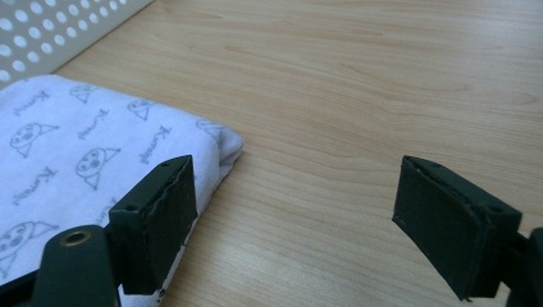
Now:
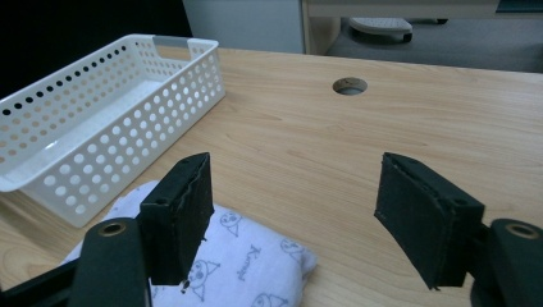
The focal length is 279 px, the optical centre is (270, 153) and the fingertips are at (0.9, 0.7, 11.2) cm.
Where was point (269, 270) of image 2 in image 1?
[178, 147]
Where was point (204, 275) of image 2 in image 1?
[100, 163]
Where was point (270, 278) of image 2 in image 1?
[178, 154]
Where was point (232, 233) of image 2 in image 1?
[140, 117]
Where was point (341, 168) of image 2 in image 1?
[284, 59]
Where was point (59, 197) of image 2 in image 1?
out of view
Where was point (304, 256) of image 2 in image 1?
[224, 134]
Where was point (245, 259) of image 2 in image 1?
[151, 140]
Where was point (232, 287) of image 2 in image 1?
[132, 170]
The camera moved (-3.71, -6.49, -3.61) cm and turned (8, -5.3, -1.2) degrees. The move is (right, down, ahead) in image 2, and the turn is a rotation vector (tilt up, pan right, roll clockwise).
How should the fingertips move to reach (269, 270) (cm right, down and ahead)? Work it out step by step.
Match in image 1: (178, 147)
Lens distortion: small
With the camera's turn undone = (178, 147) rotated by (-8, 5.3, 1.2) degrees = (205, 184)
Shift in y = 184 − 270 = -86 px
Pixels from centre = 184 − 153 = 31 px
Depth = (focal length × move down − pixels from centre × move ahead) ÷ shift = (279 × (-6.49) − 31 × (-3.61)) ÷ (-86) = (-1810.71 − (-111.91)) ÷ (-86) = -1698.8 ÷ (-86) = 19.8 cm
Right of the camera = (x − centre x) × depth ÷ focal length = (269 − 270) × 19.8 ÷ 279 = -0.1 cm
Down from the camera = (y − centre y) × depth ÷ focal length = (270 − 153) × 19.8 ÷ 279 = 8.3 cm
From the fingertips = (right, down, depth) − fingertips = (-0.1, 8.3, 19.8) − (0.9, 0.7, 11.2) = (-1.0, 7.6, 8.6) cm
Between the fingers? no
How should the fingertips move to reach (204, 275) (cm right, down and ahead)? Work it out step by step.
Match in image 1: (100, 163)
Lens distortion: small
With the camera's turn undone = (100, 163) rotated by (-8, 5.3, 1.2) degrees = (131, 198)
Shift in y = 198 − 275 = -77 px
Pixels from centre = 198 − 153 = 45 px
Depth = (focal length × move down − pixels from centre × move ahead) ÷ shift = (279 × (-6.49) − 45 × (-3.61)) ÷ (-77) = (-1810.71 − (-162.45)) ÷ (-77) = -1648.26 ÷ (-77) = 21.4 cm
Right of the camera = (x − centre x) × depth ÷ focal length = (204 − 270) × 21.4 ÷ 279 = -5.1 cm
Down from the camera = (y − centre y) × depth ÷ focal length = (275 − 153) × 21.4 ÷ 279 = 9.4 cm
From the fingertips = (right, down, depth) − fingertips = (-5.1, 9.4, 21.4) − (0.9, 0.7, 11.2) = (-6.0, 8.7, 10.2) cm
Between the fingers? no
